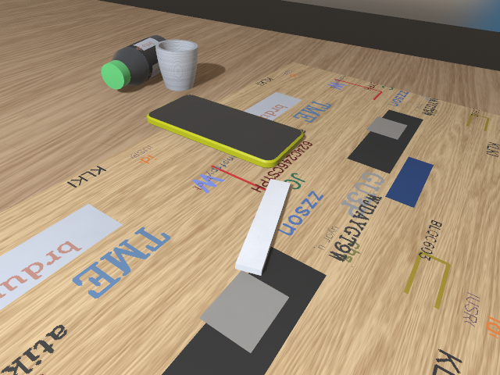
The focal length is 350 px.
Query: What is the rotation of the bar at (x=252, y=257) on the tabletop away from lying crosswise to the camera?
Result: 74 deg
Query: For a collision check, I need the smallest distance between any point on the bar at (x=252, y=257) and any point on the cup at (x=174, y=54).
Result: 0.206 metres
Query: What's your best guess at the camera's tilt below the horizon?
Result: 38 deg
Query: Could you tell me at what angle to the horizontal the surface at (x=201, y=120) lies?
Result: 0 deg
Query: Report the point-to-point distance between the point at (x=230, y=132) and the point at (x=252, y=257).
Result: 0.157 metres
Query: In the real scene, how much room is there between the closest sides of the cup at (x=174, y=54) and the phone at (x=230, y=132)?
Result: 0.029 metres
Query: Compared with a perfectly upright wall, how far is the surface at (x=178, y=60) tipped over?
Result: 4 deg
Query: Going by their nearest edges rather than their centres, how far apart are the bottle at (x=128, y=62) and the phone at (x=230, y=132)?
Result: 0.061 metres
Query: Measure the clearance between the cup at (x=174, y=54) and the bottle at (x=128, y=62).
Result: 0.007 metres
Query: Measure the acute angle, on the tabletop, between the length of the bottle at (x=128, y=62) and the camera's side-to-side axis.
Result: 71 deg
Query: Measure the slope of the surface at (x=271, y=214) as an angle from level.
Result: 0 deg
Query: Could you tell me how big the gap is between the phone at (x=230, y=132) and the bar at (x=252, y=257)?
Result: 0.021 metres
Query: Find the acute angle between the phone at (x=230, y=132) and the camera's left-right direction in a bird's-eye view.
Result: 32 deg
